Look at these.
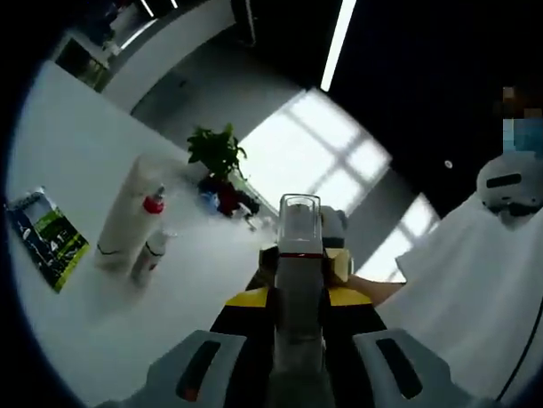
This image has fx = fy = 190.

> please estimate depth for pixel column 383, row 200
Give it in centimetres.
219.9 centimetres or so.
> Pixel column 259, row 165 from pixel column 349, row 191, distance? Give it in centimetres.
They're about 122.6 centimetres apart.
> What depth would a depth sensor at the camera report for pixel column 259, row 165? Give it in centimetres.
241.8 centimetres.
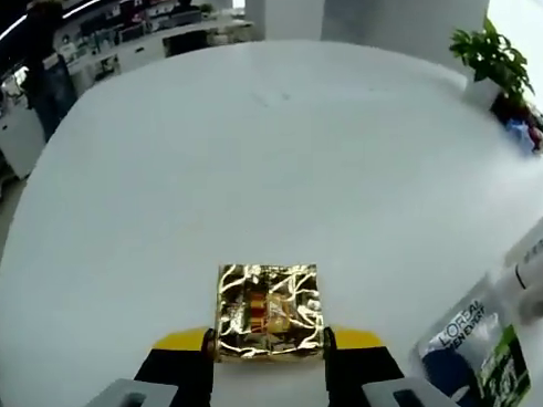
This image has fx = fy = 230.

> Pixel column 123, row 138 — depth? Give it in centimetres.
Around 28.4 centimetres.
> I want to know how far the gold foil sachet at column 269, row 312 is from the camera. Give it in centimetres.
12.2 centimetres or so.
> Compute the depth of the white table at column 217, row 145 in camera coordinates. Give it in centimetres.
Around 25.9 centimetres.
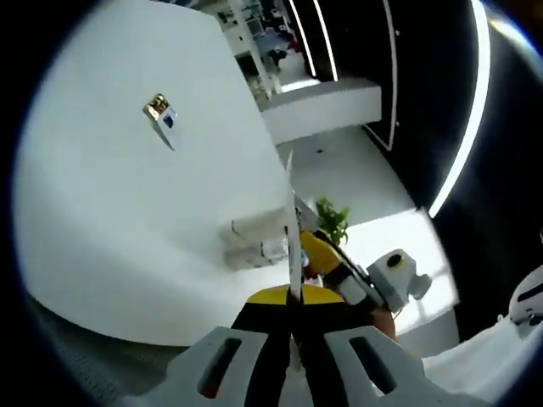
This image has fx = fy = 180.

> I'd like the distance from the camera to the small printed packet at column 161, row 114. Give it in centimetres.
20.2 centimetres, roughly.
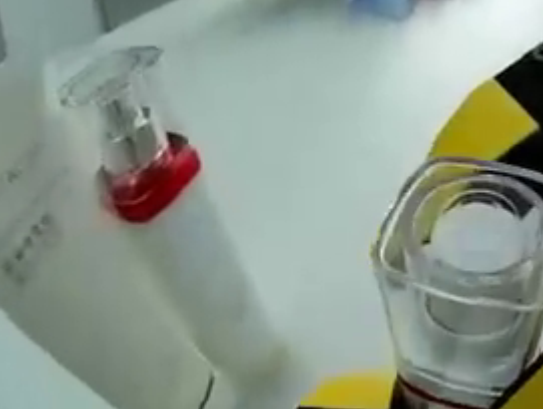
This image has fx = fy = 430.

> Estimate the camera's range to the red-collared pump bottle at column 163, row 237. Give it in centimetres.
14.9 centimetres or so.
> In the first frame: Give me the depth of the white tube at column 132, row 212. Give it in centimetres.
That's 20.1 centimetres.
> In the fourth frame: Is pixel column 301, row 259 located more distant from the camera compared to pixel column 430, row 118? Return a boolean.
false
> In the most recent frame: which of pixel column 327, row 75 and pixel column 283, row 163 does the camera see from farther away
Pixel column 327, row 75 is further away.
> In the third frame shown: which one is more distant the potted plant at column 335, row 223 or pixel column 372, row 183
pixel column 372, row 183
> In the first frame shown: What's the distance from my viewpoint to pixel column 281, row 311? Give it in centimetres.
Pixel column 281, row 311 sits about 10.0 centimetres away.
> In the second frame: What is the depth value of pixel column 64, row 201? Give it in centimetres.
Depth: 20.6 centimetres.
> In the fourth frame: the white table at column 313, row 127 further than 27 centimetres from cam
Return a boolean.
true
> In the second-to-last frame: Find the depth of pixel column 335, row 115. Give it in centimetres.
260.3 centimetres or so.
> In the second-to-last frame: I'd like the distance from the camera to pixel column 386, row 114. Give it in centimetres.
The depth is 262.1 centimetres.
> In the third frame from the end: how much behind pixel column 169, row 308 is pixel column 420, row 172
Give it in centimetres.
10.3 centimetres, approximately.
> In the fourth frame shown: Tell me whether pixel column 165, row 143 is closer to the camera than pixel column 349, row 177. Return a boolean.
true
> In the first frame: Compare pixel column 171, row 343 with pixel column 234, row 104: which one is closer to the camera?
Pixel column 171, row 343, by the look of it.
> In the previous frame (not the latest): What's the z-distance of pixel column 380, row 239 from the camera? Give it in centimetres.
The depth is 230.9 centimetres.
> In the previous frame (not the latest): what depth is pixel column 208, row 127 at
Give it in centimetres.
It's about 36.2 centimetres away.
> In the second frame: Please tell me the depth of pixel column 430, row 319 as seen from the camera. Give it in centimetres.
Roughly 13.2 centimetres from the viewpoint.
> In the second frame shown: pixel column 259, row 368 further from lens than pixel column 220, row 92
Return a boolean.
false
